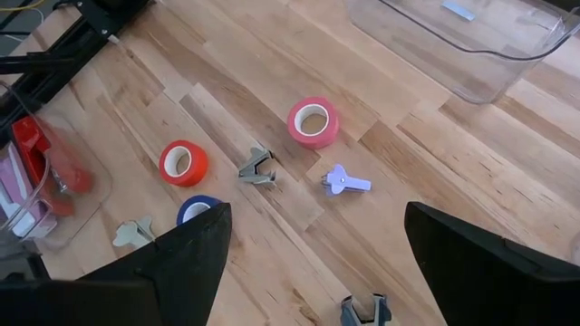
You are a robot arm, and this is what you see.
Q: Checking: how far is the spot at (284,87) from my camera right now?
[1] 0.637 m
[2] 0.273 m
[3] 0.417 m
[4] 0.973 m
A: [3] 0.417 m
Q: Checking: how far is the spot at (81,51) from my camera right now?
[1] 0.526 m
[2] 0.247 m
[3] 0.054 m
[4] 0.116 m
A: [1] 0.526 m
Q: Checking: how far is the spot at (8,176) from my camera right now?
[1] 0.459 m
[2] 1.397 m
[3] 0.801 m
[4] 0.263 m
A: [1] 0.459 m
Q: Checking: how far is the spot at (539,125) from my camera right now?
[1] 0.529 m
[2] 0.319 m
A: [2] 0.319 m
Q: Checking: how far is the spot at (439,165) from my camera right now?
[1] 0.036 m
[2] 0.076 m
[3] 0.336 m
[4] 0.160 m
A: [3] 0.336 m
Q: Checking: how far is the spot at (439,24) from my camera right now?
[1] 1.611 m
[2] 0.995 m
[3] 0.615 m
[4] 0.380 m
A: [4] 0.380 m
